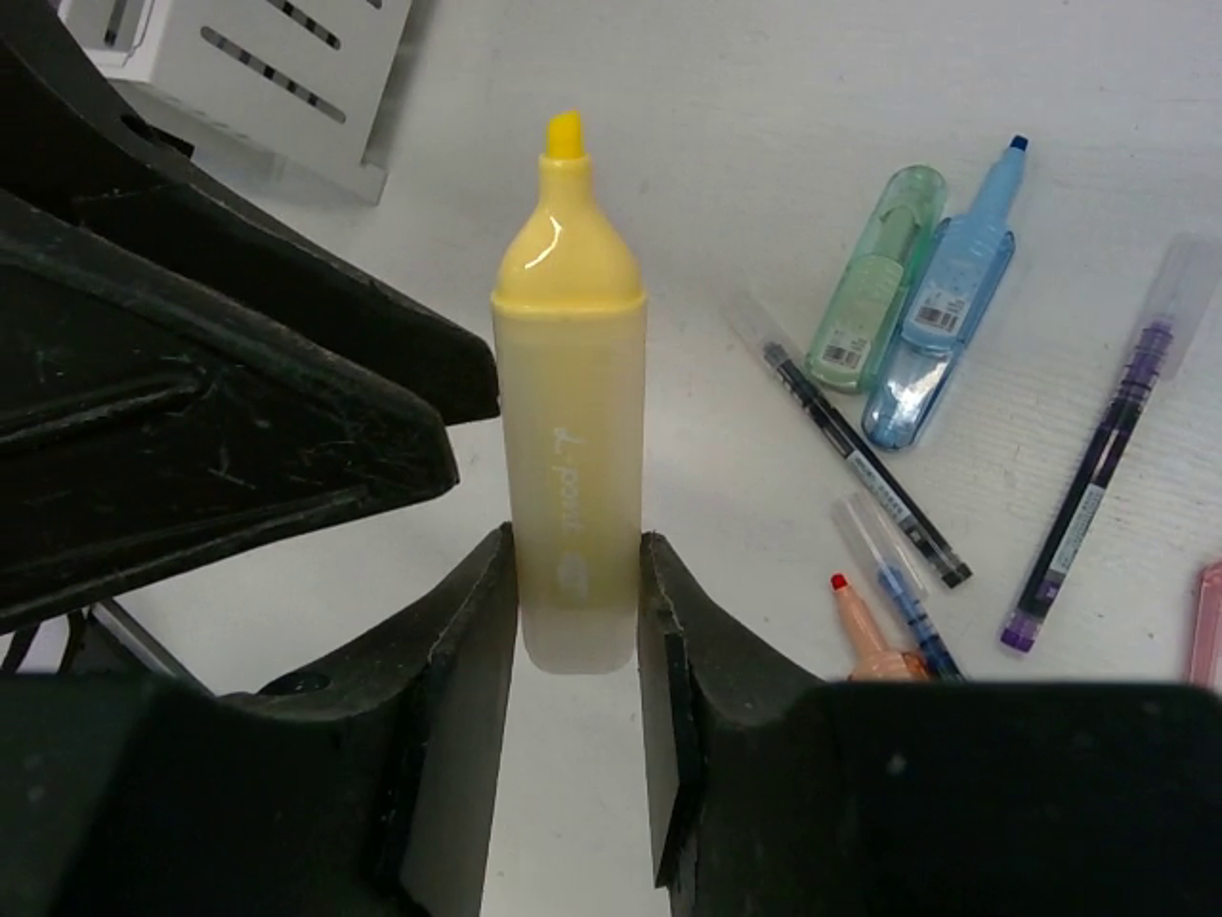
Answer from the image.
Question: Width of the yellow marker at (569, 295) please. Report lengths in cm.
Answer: approximately 2.3 cm

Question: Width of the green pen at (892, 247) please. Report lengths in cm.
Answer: approximately 2.3 cm

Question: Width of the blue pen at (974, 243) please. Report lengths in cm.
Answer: approximately 2.4 cm

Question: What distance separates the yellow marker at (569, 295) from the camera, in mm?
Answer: approximately 113 mm

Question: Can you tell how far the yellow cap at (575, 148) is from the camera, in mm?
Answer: approximately 106 mm

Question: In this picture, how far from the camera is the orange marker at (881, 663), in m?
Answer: approximately 0.257 m

